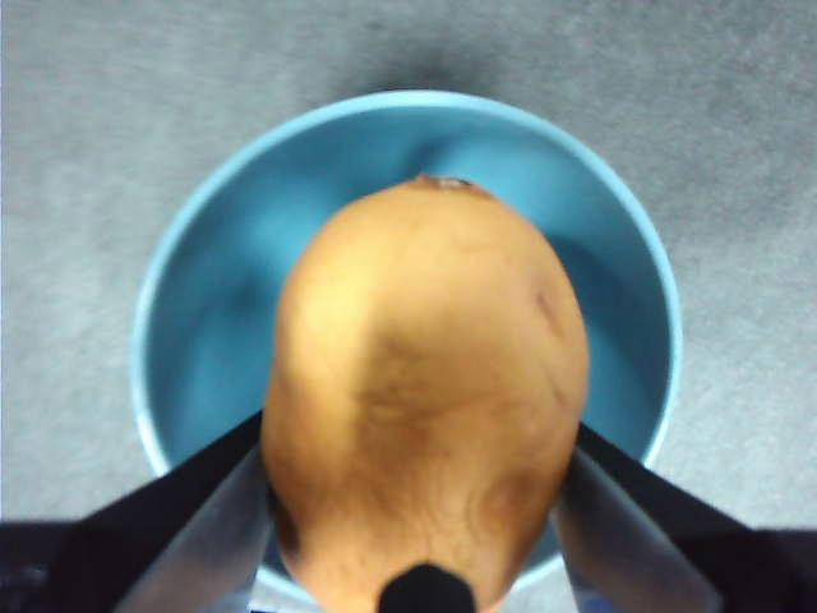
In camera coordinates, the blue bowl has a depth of 13.9 cm.
